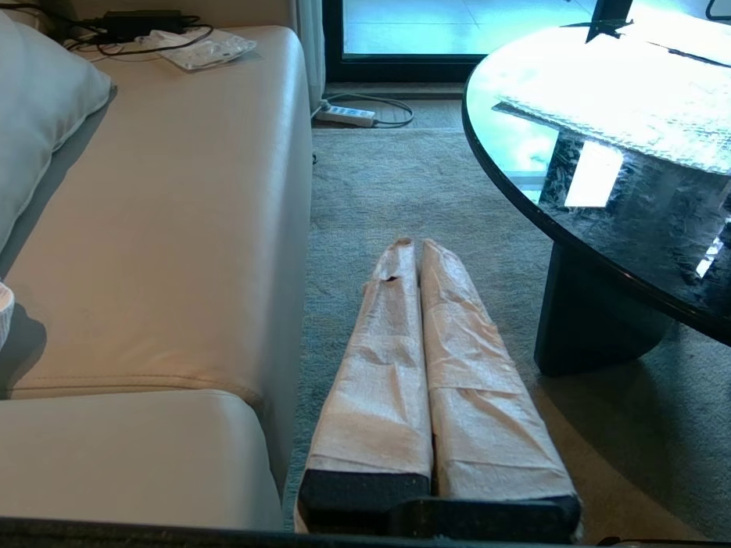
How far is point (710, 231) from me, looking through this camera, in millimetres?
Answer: 508
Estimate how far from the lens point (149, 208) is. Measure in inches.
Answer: 20.6
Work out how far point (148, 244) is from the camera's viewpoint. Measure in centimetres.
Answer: 48.9
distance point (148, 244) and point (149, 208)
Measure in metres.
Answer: 0.054
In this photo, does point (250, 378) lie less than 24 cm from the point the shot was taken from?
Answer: no
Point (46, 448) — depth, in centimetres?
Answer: 33.9
